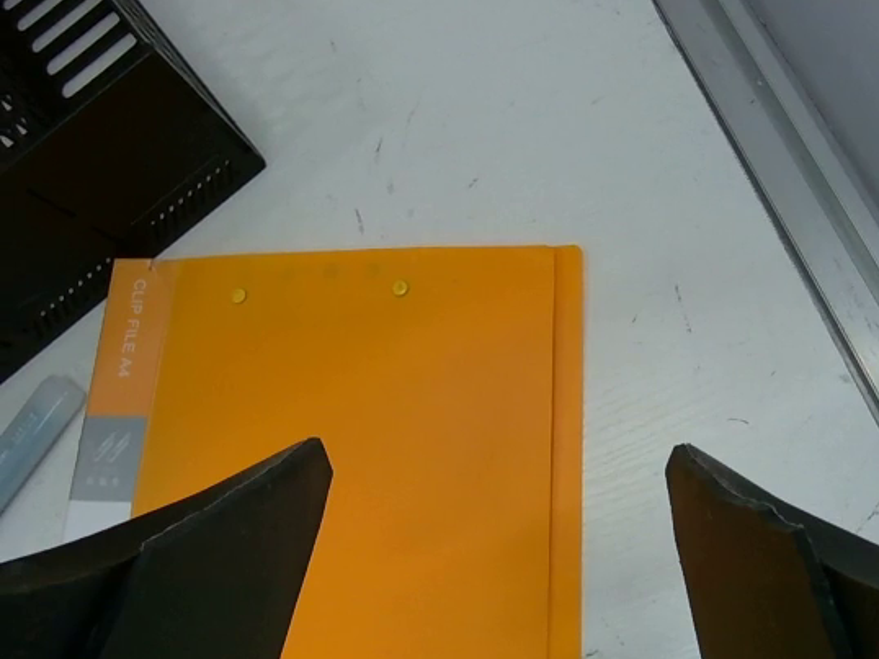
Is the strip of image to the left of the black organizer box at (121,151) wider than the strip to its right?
No.
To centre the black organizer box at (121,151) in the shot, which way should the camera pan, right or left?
Left.
